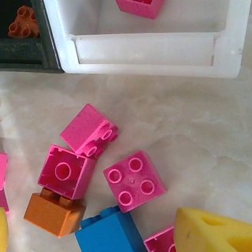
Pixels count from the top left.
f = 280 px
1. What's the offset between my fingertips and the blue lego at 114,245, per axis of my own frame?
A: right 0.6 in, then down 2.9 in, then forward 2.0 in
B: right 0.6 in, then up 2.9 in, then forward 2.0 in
A
